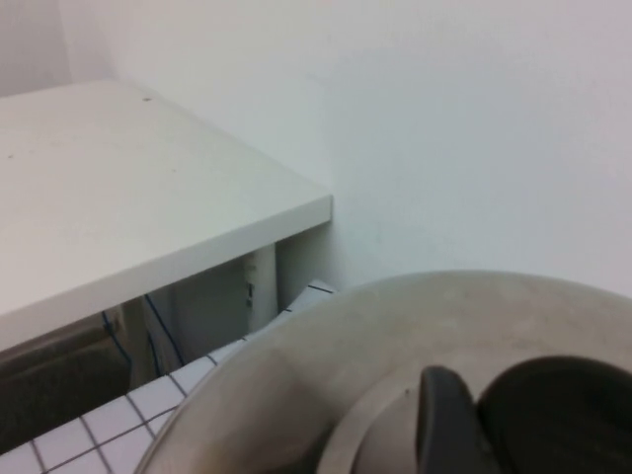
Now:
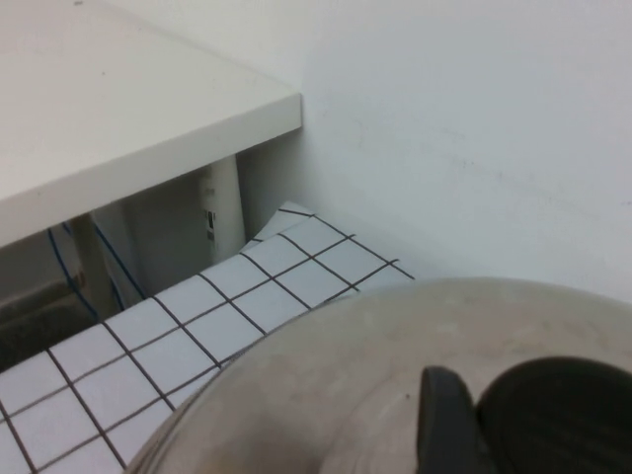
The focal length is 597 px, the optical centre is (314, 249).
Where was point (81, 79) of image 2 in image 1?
[156, 173]
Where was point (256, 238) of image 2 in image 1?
[287, 309]
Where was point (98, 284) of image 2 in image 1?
[135, 334]
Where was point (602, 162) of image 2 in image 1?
[559, 278]
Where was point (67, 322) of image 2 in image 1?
[101, 366]
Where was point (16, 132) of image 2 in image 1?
[108, 218]
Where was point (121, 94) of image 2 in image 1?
[189, 188]
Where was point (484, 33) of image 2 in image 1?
[474, 174]
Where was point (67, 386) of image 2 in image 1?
[142, 423]
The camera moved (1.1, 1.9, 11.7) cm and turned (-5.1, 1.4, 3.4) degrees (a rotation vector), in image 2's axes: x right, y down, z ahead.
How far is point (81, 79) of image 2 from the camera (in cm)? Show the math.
Same point in image 1: (156, 173)
Lens distortion: small
With the camera's turn undone = (156, 173) rotated by (5.1, -1.4, -3.4) degrees = (132, 128)
Disparity in x = 132 - 81 = 51 px
Pixels from centre = 132 - 314 = -182 px
Depth = (focal length · move right - pixels from centre · move ahead) / disparity = (597 · 1.1 - (-182) · 11.7) / 51 = (656.7 - (-2129.4)) / 51 = 2786.1 / 51 = 54.6 cm
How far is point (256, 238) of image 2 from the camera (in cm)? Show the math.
Same point in image 1: (287, 309)
Lens distortion: small
With the camera's turn undone = (287, 309) rotated by (5.1, -1.4, -3.4) degrees = (275, 258)
Disparity in y = 258 - 238 = 20 px
Pixels from centre = 258 - 249 = 9 px
Depth = (focal length · move down - pixels from centre · move ahead) / disparity = (597 · 1.9 - 9 · 11.7) / 20 = (1134.3 - 105.3) / 20 = 1029 / 20 = 51.5 cm
